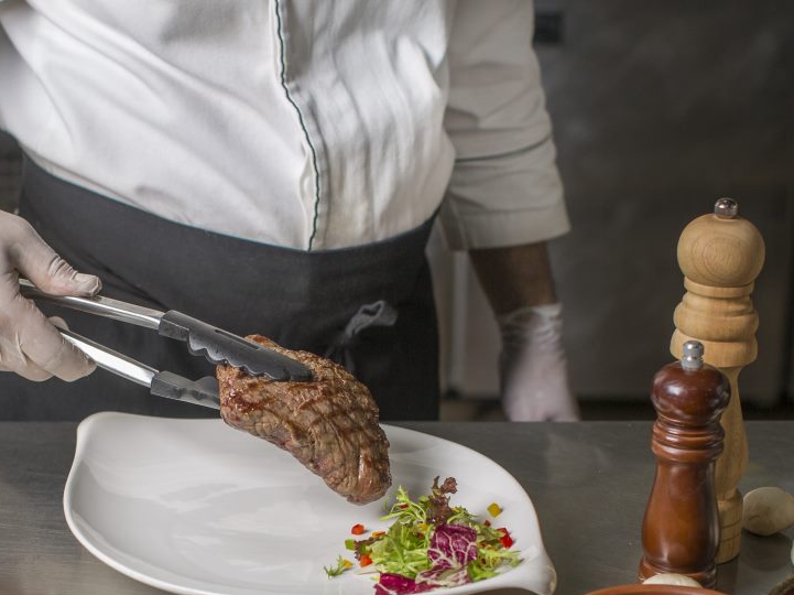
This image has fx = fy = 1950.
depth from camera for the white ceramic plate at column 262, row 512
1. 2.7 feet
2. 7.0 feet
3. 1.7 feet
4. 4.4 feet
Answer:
4
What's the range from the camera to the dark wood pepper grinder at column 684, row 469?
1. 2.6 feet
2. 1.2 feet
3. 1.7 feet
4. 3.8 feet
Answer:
4
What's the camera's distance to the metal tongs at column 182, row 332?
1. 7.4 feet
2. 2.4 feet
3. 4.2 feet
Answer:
3
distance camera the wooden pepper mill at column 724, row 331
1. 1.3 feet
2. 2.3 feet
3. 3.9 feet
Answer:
3
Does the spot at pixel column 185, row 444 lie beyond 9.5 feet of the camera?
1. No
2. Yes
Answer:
1
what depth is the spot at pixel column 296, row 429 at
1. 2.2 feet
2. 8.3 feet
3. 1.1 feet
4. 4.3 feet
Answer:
4
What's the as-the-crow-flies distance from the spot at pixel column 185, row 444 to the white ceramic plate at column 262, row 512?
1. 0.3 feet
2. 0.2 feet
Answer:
1
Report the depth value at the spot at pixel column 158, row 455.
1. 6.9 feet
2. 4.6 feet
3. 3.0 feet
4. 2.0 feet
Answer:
2
